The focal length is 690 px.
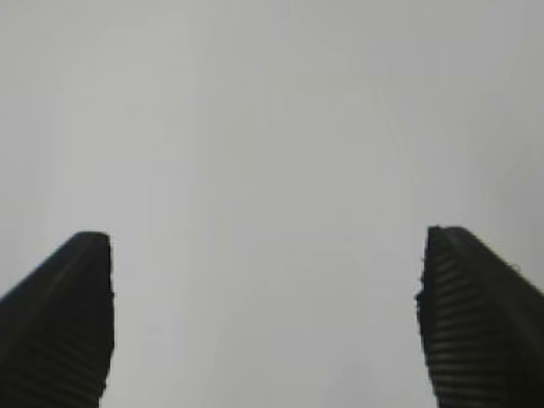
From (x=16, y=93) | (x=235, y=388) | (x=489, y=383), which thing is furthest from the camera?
(x=16, y=93)

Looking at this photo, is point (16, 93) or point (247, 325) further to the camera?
point (16, 93)

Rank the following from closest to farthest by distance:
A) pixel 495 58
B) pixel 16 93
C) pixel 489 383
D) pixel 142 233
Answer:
pixel 489 383, pixel 142 233, pixel 16 93, pixel 495 58

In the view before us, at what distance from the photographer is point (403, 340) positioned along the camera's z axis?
14.37 inches

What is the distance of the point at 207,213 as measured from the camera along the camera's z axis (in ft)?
1.288

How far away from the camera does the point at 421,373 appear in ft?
1.172

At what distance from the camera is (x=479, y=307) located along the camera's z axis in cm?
9.6

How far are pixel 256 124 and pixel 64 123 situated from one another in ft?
0.380

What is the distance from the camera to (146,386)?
34.3 cm

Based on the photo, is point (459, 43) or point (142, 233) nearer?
point (142, 233)

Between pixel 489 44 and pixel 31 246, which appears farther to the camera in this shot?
pixel 489 44

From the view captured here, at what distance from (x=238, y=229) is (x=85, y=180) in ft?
0.302

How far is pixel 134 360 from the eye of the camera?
0.349 m

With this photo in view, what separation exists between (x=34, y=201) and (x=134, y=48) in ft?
0.412

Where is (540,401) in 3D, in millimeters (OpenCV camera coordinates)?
(29, 21, 78)

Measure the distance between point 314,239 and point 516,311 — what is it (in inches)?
11.79

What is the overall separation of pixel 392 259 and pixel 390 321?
0.117ft

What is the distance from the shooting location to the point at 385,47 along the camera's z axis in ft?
1.546

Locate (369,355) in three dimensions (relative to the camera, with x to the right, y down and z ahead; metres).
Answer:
(0.049, 0.076, 0.360)

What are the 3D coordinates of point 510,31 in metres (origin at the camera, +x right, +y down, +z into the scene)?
(0.172, -0.124, 0.489)

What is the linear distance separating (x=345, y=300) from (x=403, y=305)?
0.102 ft

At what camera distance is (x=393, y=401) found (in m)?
0.349

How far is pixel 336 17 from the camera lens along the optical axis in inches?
19.01
